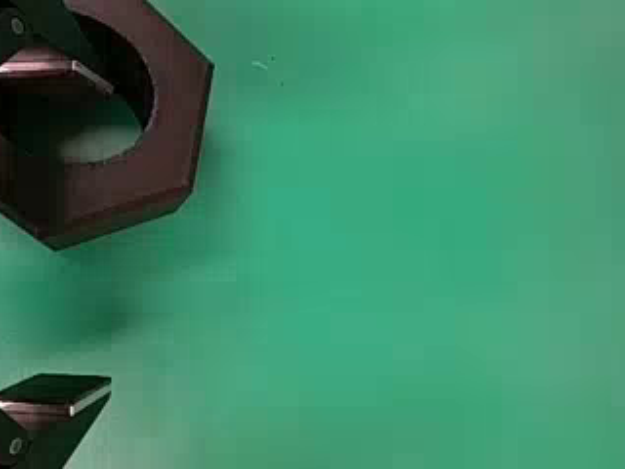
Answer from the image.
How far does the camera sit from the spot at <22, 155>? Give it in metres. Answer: 0.129 metres
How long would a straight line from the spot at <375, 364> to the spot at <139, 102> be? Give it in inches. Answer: 6.8 inches
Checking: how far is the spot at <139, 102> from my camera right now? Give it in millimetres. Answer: 172 millimetres
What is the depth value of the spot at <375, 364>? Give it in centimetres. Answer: 22.9 centimetres
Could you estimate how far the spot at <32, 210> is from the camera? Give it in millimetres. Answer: 128 millimetres
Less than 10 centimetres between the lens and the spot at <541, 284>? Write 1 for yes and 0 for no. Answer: 0
